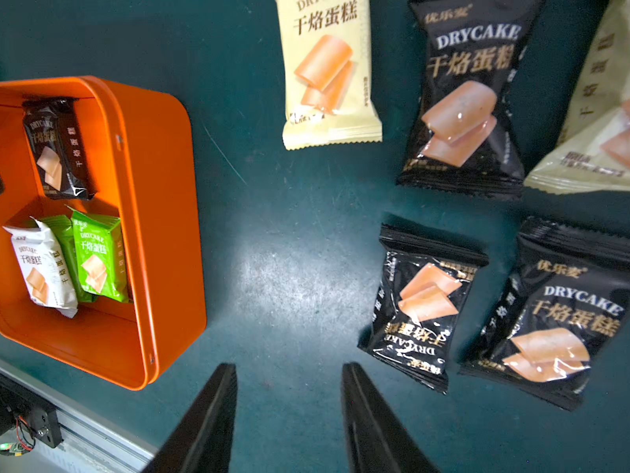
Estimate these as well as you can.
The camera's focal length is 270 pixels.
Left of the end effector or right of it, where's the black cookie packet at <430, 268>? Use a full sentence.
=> Aligning the TCP with the black cookie packet at <430, 268> requires a shift to the right.
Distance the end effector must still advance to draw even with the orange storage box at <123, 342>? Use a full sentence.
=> In the pointing direction, the distance still to close between the jaws and the orange storage box at <123, 342> is 102 mm.
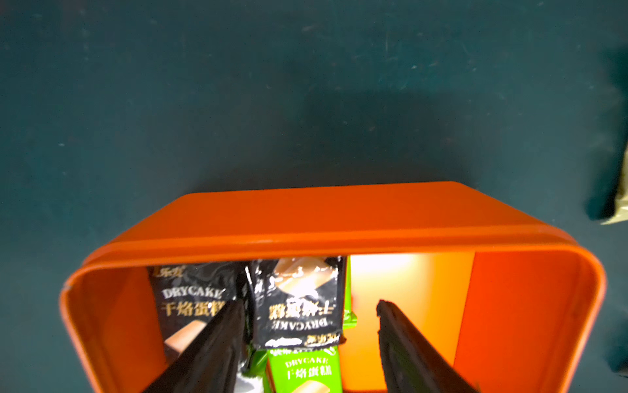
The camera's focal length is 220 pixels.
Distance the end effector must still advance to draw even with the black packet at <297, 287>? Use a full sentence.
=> In the pointing direction, the distance still to close between the jaws and the black packet at <297, 287> is 8 mm.
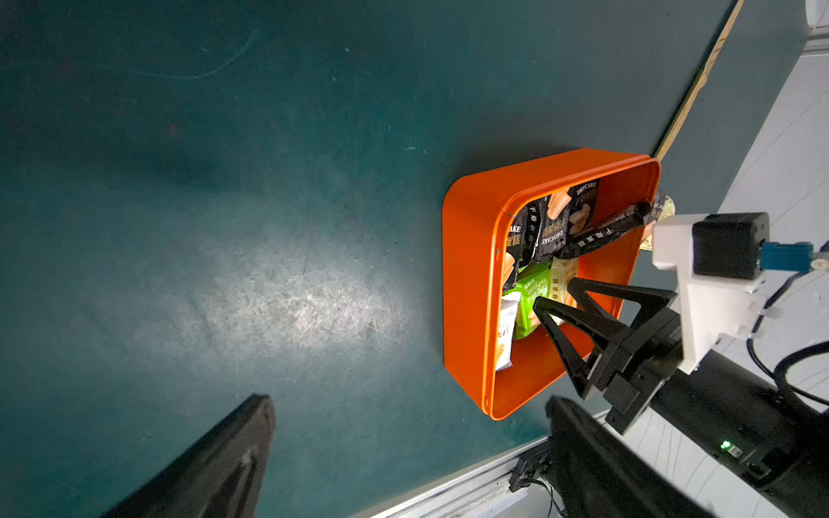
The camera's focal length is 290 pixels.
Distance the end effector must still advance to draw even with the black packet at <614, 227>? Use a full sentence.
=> In the pointing direction, the distance still to close between the jaws and the black packet at <614, 227> is 164 mm.
